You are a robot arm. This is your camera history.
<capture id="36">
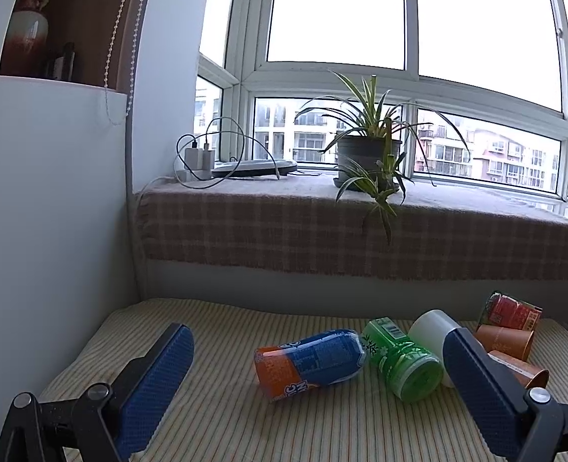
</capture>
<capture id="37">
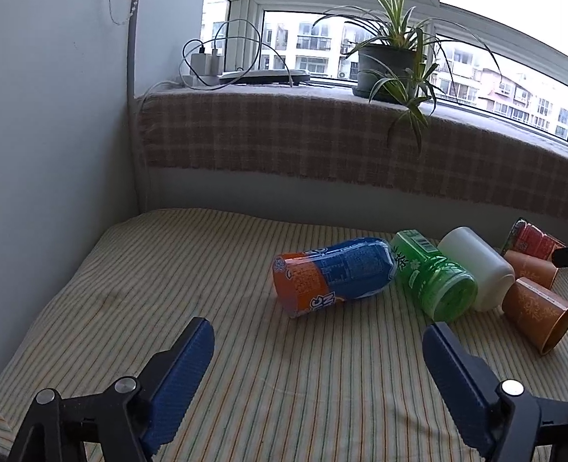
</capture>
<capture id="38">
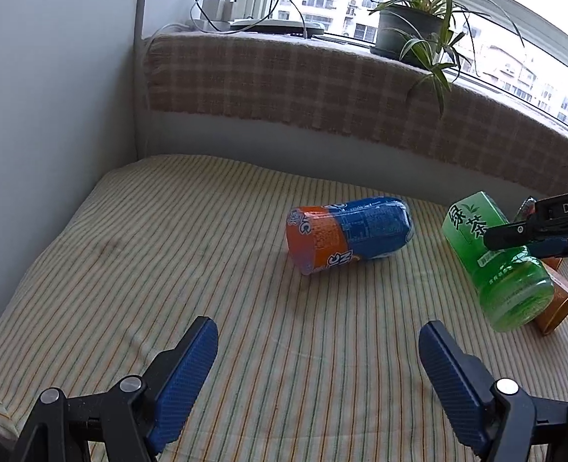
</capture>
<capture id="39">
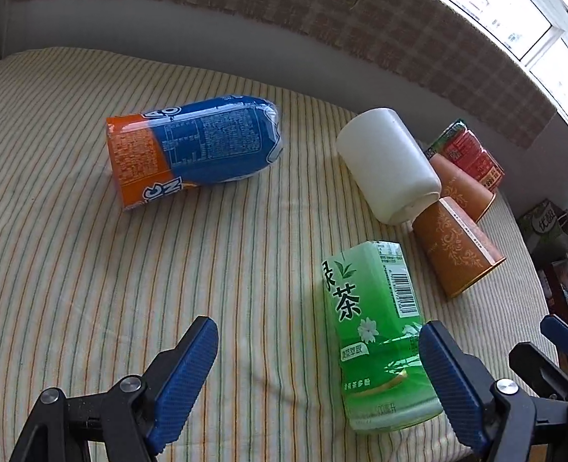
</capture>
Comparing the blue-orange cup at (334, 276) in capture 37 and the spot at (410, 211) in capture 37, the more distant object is the spot at (410, 211) in capture 37.
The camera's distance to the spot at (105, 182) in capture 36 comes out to four hundred ninety millimetres.
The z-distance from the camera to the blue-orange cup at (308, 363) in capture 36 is three hundred fifteen millimetres.
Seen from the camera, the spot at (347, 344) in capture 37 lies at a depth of two hundred seventy-seven millimetres.
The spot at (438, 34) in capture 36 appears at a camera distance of one thousand fifty-six millimetres.
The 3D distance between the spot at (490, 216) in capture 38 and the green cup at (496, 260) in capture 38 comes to forty-three millimetres.
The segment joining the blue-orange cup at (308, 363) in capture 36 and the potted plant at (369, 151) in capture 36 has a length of four hundred fifty-one millimetres.
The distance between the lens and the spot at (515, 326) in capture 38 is one hundred ninety millimetres.
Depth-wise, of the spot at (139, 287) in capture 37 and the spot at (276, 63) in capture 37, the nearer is the spot at (139, 287) in capture 37.
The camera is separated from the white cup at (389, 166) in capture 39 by two hundred fifty millimetres.
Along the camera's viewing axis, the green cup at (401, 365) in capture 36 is three hundred three millimetres out.
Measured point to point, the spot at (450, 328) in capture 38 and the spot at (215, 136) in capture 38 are four hundred forty-seven millimetres apart.
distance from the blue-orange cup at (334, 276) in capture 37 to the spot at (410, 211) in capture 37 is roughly two hundred eighty-one millimetres
